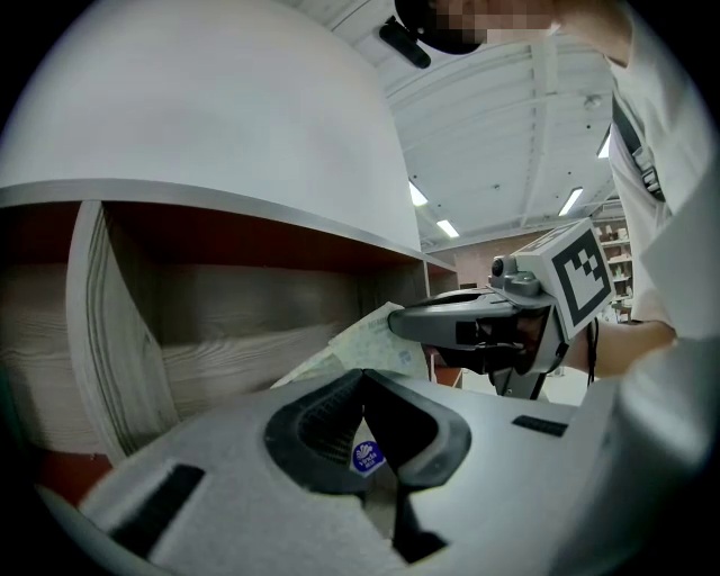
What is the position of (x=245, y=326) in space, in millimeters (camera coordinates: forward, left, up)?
(171, 132, -46)

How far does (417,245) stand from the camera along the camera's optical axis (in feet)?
1.851

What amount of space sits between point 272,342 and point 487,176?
3.148 metres

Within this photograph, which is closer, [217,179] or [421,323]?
[421,323]

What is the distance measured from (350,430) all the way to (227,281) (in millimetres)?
185

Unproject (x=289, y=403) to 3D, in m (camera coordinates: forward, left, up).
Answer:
(0.064, 0.032, -0.052)

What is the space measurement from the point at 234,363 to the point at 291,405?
14.8cm

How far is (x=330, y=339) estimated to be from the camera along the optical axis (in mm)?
258

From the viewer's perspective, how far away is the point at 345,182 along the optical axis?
32.4 centimetres

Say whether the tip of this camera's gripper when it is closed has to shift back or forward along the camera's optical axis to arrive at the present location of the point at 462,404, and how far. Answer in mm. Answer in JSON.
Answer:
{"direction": "back", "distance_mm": 50}

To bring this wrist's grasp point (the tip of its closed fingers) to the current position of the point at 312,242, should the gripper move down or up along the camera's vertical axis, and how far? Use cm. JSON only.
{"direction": "up", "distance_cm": 8.8}

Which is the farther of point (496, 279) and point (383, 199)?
point (383, 199)

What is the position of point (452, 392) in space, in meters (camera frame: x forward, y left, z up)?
(0.070, -0.045, -0.052)

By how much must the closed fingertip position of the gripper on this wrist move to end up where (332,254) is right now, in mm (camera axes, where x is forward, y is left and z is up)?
(60, 37, 86)

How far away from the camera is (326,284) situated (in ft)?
0.871

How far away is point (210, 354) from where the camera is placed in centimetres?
13.8

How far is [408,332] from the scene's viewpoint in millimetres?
137

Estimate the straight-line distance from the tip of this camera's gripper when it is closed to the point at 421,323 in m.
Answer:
0.050

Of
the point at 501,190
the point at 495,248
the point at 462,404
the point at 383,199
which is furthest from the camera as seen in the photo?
the point at 495,248

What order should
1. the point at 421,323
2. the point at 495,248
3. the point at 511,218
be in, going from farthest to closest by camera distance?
the point at 495,248
the point at 511,218
the point at 421,323

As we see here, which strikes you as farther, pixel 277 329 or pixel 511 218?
pixel 511 218

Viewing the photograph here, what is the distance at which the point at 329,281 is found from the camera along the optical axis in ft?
0.886

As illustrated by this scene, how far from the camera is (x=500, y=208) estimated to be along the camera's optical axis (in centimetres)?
280.3

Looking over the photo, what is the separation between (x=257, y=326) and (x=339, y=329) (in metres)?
0.129

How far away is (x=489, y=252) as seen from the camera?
3.854 meters

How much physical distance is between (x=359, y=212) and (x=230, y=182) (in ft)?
0.812

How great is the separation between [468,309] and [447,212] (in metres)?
3.799
